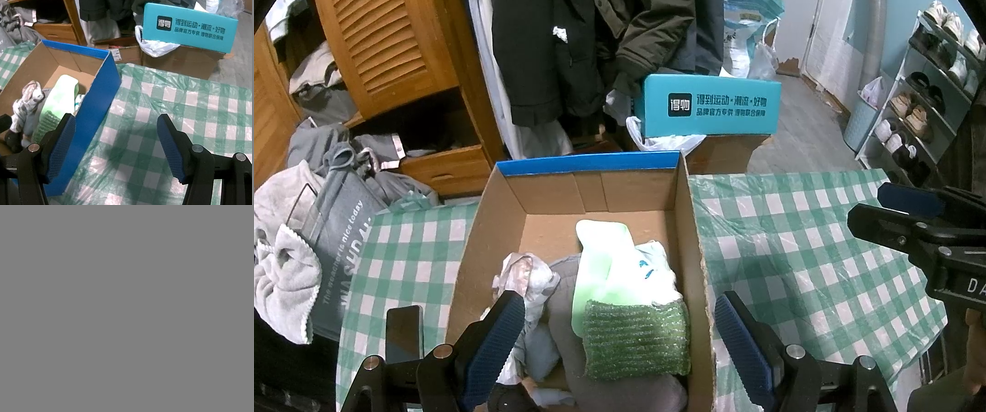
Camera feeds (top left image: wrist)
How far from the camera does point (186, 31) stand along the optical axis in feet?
1.557

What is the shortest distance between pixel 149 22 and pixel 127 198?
51.3 cm

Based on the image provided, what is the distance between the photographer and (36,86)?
0.332 metres

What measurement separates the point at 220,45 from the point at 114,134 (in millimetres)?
471

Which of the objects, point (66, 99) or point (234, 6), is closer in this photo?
point (66, 99)

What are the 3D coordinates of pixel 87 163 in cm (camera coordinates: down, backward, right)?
(13.1, -31.2, -7.9)

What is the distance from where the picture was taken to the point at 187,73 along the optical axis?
2.209 feet

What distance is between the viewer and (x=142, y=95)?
0.381m

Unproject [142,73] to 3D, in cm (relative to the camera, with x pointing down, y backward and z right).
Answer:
(-7.3, -39.9, 4.1)

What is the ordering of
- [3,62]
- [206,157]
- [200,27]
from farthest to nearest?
[3,62] > [200,27] > [206,157]

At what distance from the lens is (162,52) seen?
53.4cm

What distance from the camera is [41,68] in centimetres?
39.4

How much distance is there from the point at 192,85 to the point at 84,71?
0.288 m

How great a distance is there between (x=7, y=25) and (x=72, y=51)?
802mm

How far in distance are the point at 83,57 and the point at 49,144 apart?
11.81 inches

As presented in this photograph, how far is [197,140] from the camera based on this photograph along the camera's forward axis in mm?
332

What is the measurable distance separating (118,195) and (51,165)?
0.867 feet

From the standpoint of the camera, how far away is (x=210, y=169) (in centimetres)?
6.5

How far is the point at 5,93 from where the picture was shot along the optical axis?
30.9 centimetres

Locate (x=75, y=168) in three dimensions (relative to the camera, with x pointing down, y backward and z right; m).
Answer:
(0.141, -0.302, -0.101)

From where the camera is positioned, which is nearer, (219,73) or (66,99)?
(66,99)

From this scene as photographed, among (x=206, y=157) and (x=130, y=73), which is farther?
(x=130, y=73)

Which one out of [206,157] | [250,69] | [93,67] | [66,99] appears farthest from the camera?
[250,69]
